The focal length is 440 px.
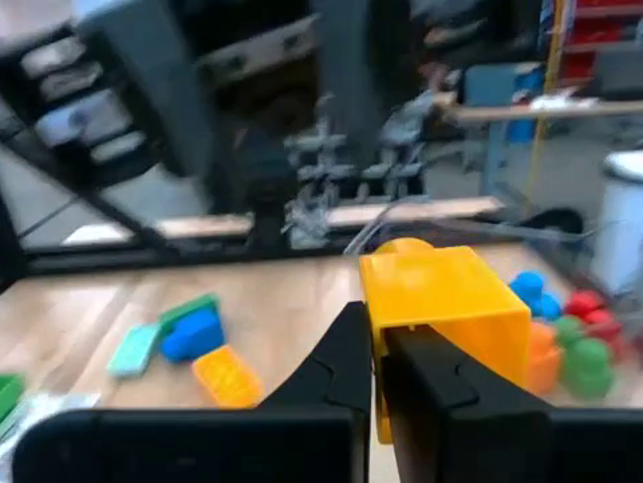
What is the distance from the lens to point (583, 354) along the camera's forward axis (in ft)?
1.133

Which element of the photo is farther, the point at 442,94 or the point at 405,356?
the point at 442,94

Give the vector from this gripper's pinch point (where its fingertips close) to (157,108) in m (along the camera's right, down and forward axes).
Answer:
(-0.068, -0.064, 0.037)

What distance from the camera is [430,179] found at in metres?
3.424

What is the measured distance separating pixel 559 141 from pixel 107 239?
4.580m

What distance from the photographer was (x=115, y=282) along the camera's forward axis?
1.924ft

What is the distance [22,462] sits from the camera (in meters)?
0.035

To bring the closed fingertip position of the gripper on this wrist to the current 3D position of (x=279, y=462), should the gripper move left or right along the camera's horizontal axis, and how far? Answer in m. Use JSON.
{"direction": "left", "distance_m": 0.016}

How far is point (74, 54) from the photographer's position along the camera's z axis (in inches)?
5.83

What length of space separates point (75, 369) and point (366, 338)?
446mm

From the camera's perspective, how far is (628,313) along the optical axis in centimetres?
40.3

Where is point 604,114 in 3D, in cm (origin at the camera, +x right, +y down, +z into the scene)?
(132.0, -59.0, 196.8)

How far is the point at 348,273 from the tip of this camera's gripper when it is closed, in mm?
464

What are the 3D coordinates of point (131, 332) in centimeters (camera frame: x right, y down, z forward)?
(-20.2, 9.6, 46.0)

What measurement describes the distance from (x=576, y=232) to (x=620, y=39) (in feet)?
12.344

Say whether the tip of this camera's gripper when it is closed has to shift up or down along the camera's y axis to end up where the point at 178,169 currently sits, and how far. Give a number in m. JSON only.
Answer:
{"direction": "up", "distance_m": 0.046}

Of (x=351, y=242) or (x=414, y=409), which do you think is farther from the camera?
(x=351, y=242)

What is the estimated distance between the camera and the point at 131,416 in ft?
0.111

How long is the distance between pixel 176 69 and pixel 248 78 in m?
0.028

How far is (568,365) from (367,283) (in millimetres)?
329

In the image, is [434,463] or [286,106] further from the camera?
[286,106]

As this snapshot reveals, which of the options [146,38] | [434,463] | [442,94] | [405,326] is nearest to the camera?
[434,463]

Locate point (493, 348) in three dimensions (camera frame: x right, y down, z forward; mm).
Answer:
(36, 22, 90)

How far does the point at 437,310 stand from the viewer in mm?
90

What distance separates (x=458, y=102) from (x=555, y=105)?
439mm

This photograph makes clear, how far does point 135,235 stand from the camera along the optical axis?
588mm

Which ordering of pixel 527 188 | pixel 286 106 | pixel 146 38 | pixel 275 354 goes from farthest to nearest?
pixel 527 188
pixel 275 354
pixel 286 106
pixel 146 38
